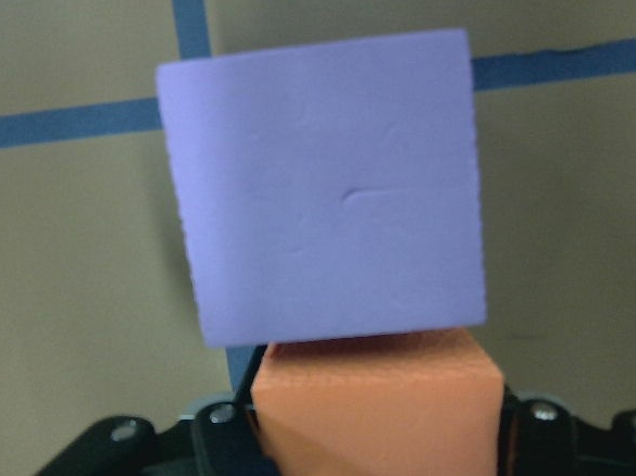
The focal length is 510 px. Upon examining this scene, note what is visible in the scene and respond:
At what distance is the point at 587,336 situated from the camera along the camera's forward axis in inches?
6.64

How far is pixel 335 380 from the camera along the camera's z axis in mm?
112

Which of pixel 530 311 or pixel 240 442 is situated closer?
pixel 240 442

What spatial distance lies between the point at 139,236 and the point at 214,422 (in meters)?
0.085

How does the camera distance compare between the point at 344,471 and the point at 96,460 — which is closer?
the point at 96,460

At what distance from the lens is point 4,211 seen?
17.3 centimetres

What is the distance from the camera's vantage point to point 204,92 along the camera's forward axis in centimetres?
10.0

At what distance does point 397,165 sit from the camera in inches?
3.95

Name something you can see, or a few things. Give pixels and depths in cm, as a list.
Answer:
- purple block (322, 188): 10.2 cm
- orange block (375, 415): 11.3 cm

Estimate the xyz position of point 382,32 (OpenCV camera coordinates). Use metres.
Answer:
(0.020, -0.063, 0.156)

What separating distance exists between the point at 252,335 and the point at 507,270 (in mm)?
96

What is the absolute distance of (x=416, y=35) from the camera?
96 millimetres

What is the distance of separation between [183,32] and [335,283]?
10.2 centimetres

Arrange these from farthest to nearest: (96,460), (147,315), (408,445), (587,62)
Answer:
1. (147,315)
2. (587,62)
3. (408,445)
4. (96,460)

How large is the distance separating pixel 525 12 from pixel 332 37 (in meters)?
0.059

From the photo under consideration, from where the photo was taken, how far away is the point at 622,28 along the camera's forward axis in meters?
0.151

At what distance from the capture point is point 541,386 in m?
0.173

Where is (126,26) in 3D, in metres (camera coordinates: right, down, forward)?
(-0.060, -0.066, 0.160)
